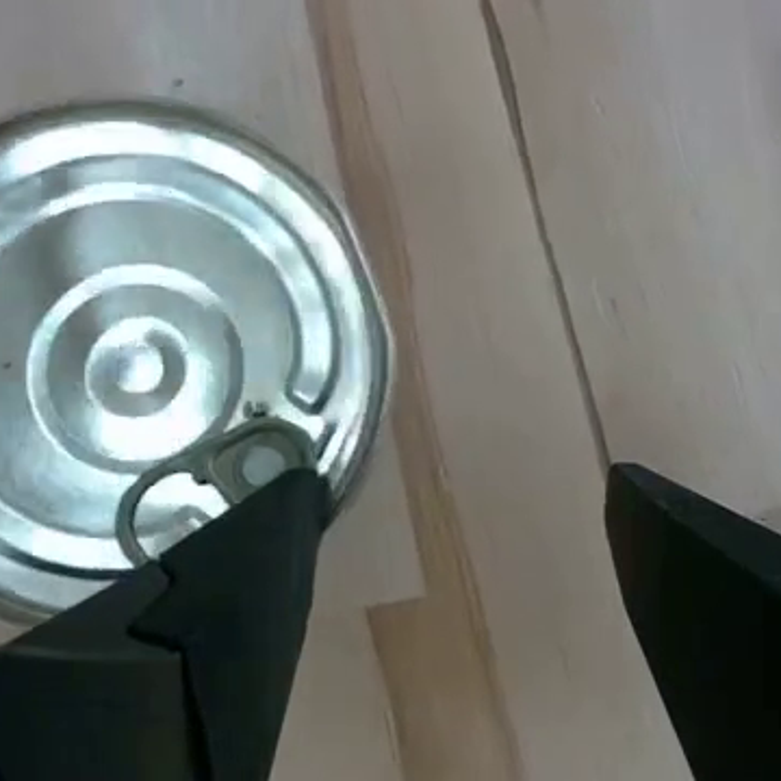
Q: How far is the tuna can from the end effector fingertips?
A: roughly 0.092 m
